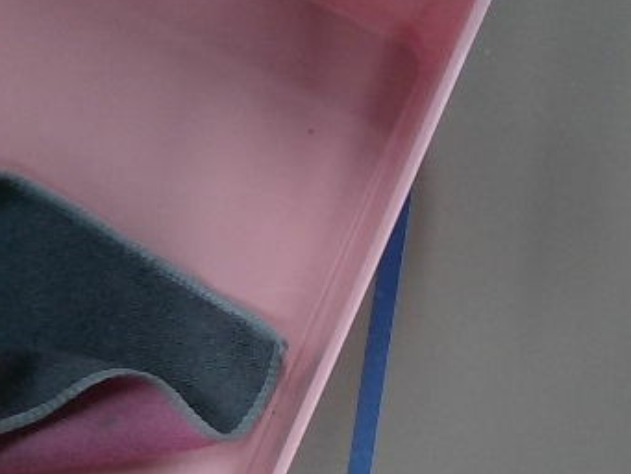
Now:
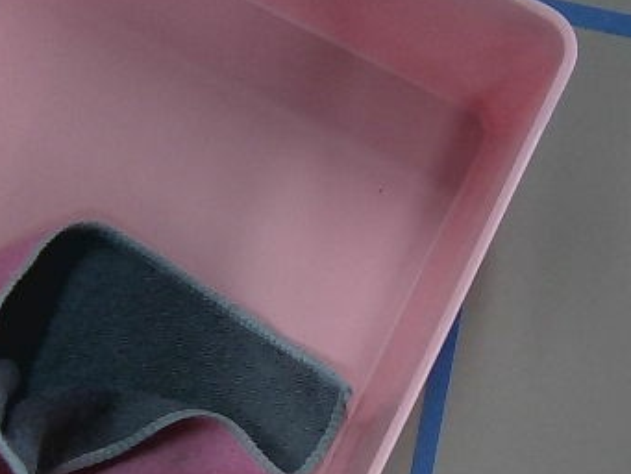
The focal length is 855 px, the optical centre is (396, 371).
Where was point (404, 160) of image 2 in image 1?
[334, 97]
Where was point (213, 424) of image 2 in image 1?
[142, 384]
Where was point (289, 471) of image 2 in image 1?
[225, 430]
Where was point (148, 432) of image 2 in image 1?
[72, 394]
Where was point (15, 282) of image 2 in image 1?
out of view
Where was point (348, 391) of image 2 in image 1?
[283, 345]
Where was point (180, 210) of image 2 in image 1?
[97, 157]
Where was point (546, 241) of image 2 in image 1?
[488, 180]
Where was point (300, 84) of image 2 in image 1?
[220, 18]
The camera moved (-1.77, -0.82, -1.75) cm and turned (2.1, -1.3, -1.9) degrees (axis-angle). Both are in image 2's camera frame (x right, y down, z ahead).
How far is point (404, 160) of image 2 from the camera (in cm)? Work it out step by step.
In image 1: (334, 97)
Lens distortion: small
Corrected for the turn = (334, 97) rotated by (-2.1, 1.3, 1.9) degrees = (363, 130)
Parallax in x = 363 - 404 = -41 px
Pixels from centre = 363 - 396 = -33 px
Depth = (focal length * move right - pixels from centre * move ahead) / parallax = (855 * (-1.77) - (-33) * (-1.75)) / (-41) = (-1513.35 - 57.75) / (-41) = -1571.1 / (-41) = 38.3 cm
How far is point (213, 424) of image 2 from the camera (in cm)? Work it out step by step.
In image 1: (142, 384)
Lens distortion: small
Corrected for the turn = (142, 384) rotated by (-2.1, 1.3, 1.9) degrees = (162, 407)
Parallax in x = 162 - 213 = -51 px
Pixels from centre = 162 - 396 = -234 px
Depth = (focal length * move right - pixels from centre * move ahead) / parallax = (855 * (-1.77) - (-234) * (-1.75)) / (-51) = (-1513.35 - 409.5) / (-51) = -1922.85 / (-51) = 37.7 cm
